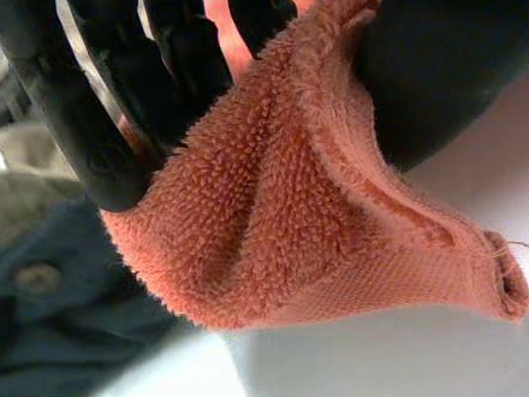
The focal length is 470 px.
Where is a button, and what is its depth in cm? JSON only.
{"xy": [40, 278], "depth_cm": 21.4}
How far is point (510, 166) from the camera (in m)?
0.190
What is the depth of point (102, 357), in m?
0.254
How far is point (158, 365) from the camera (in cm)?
25.3
